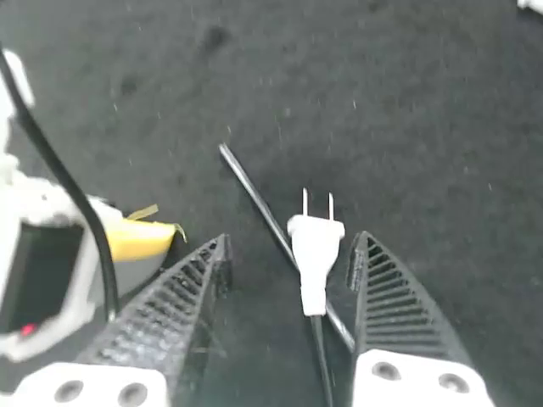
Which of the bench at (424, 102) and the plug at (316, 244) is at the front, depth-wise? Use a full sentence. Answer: In the depth comparison of the bench at (424, 102) and the plug at (316, 244), the closer one is the plug.
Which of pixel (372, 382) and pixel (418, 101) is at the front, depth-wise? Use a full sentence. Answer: In the depth comparison of pixel (372, 382) and pixel (418, 101), the closer one is pixel (372, 382).
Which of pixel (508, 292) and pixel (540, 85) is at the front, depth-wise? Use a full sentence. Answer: In the depth comparison of pixel (508, 292) and pixel (540, 85), the closer one is pixel (508, 292).
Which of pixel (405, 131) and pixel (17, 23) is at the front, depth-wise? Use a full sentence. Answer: In the depth comparison of pixel (405, 131) and pixel (17, 23), the closer one is pixel (405, 131).
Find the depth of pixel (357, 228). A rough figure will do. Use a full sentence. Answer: Seen from the camera, pixel (357, 228) lies at a depth of 18 cm.
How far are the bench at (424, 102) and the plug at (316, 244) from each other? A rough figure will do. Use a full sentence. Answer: The bench at (424, 102) and the plug at (316, 244) sit about 9 cm from each other.
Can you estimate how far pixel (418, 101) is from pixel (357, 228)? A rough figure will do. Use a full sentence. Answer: The direct distance between pixel (357, 228) and pixel (418, 101) works out to 7 cm.
